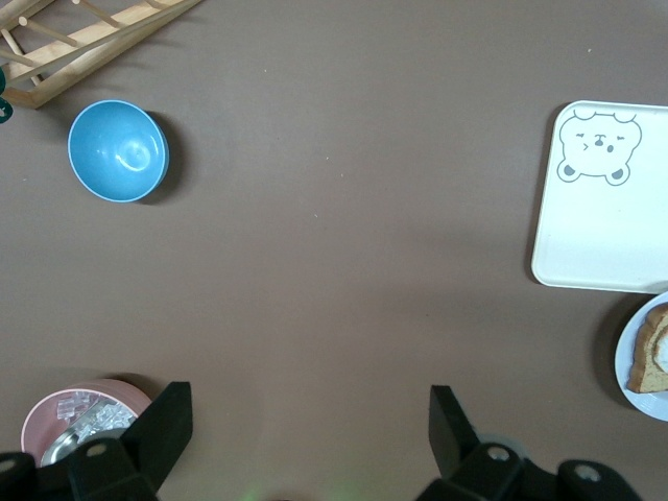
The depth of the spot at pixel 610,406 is 65 cm.
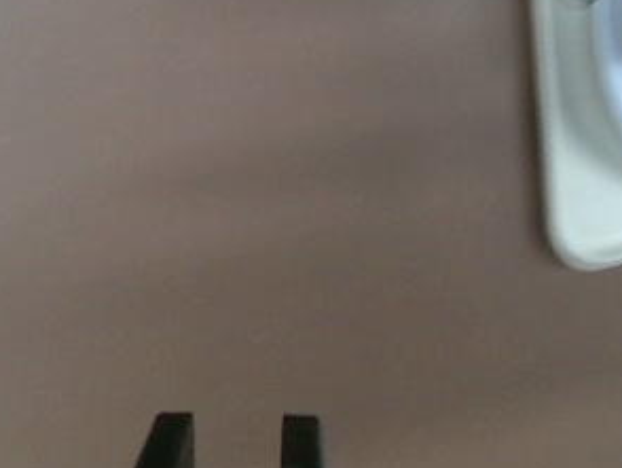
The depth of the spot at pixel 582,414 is 55 cm.
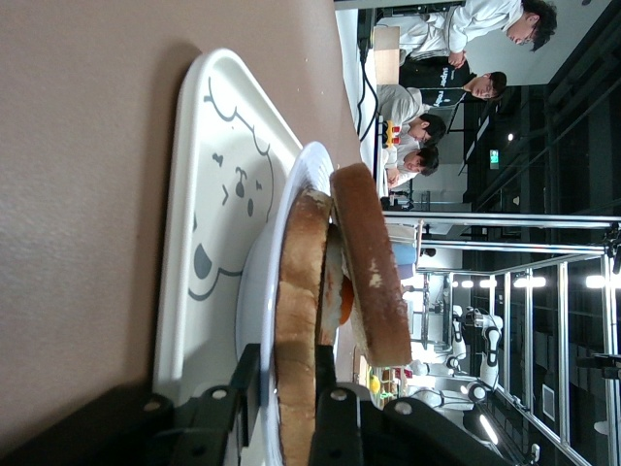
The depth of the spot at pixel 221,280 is 19 cm.
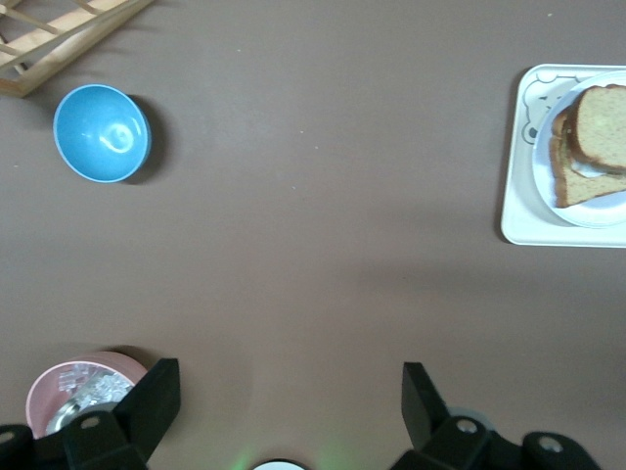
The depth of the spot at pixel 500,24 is 55 cm.
